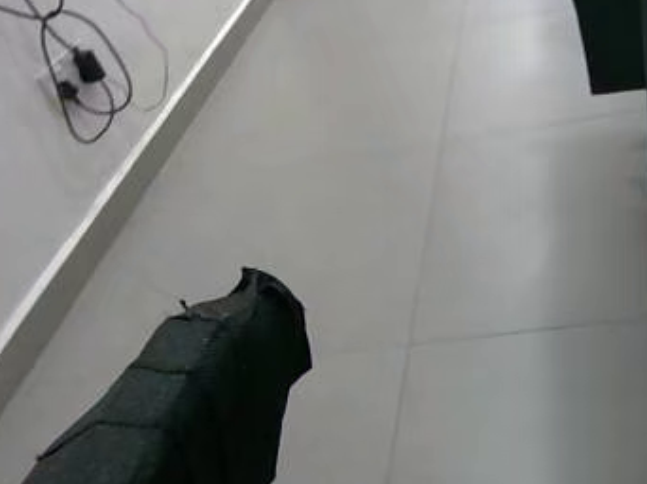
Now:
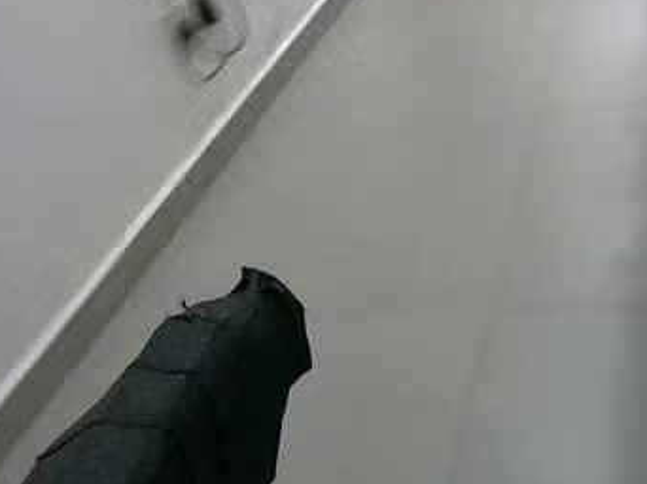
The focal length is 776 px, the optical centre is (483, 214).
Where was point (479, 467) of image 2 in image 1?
out of view
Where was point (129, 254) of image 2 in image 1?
[24, 330]
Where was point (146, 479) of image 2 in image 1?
on the gripper
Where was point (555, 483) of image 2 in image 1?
out of view
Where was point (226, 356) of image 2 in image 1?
on the gripper
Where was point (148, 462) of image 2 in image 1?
on the gripper
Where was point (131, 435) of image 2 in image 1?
on the gripper
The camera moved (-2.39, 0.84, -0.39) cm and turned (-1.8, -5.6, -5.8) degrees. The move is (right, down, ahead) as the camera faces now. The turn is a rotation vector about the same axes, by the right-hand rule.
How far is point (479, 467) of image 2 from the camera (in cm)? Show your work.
Same point in image 1: out of view, so can't triangulate
Estimated depth ≈ 93.4 cm
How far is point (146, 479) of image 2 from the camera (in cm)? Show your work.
Same point in image 1: it moves with the camera, so can't triangulate
Estimated depth ≈ 6.6 cm
